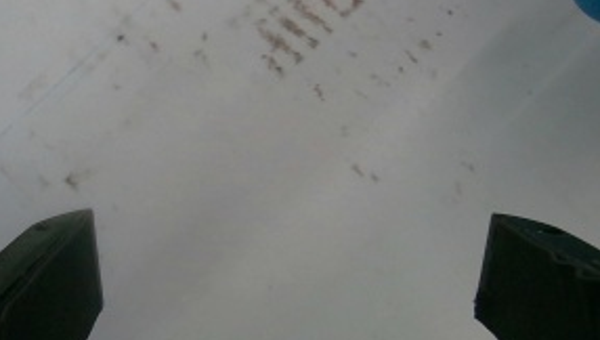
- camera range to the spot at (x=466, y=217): 25.2 cm
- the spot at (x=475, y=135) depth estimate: 25.7 cm
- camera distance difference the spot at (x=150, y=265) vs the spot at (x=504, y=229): 13.8 cm
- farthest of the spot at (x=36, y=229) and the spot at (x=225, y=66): the spot at (x=225, y=66)
